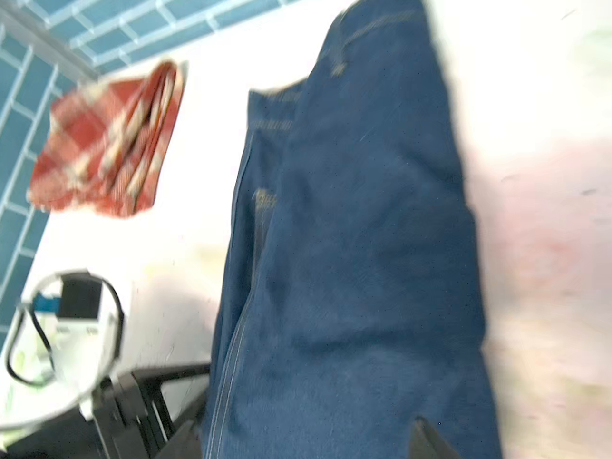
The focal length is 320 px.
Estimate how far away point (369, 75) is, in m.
0.291
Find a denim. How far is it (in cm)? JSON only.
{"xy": [350, 321], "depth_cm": 22.3}
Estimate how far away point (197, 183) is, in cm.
39.8
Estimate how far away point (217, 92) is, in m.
0.432
